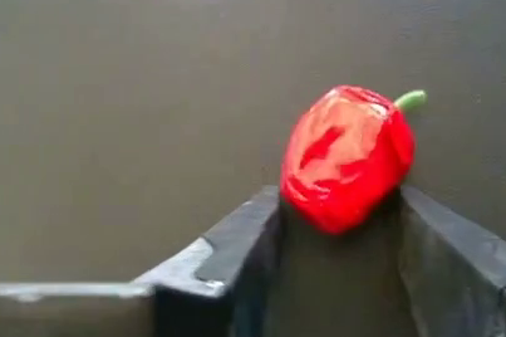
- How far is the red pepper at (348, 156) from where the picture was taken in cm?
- 9.3 cm
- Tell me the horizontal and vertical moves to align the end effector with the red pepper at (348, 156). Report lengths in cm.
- 0.0 cm to the right, 1.9 cm up
